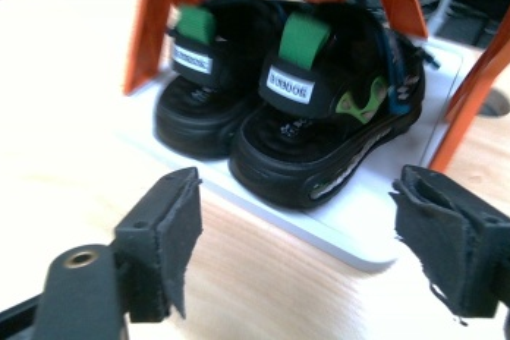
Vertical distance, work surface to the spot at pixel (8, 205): 0.000 m.
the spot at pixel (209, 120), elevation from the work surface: 0.036 m.
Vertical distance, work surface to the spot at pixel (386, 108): 0.050 m.
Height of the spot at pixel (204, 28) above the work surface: 0.088 m.
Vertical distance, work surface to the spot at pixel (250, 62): 0.067 m.
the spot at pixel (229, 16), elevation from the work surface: 0.084 m.
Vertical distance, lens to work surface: 0.179 m.
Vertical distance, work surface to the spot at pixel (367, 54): 0.083 m.
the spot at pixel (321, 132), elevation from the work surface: 0.046 m.
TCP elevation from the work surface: 0.088 m.
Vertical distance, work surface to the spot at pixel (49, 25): 0.000 m.
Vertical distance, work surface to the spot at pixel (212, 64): 0.073 m.
